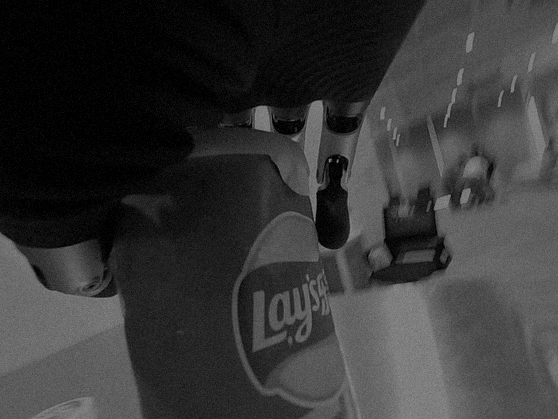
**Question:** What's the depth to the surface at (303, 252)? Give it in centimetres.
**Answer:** It's about 8.3 cm away.

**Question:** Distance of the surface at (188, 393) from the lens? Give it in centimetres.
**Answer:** Somewhere near 7.1 cm.

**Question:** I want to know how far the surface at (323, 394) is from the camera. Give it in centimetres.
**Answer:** I'd estimate 7.6 cm.

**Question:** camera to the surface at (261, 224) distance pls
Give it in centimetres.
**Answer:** I'd estimate 7.7 cm.

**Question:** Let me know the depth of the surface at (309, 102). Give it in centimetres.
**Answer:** I'd estimate 9.3 cm.

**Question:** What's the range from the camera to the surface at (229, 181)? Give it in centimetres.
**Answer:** Roughly 7.7 cm from the viewpoint.

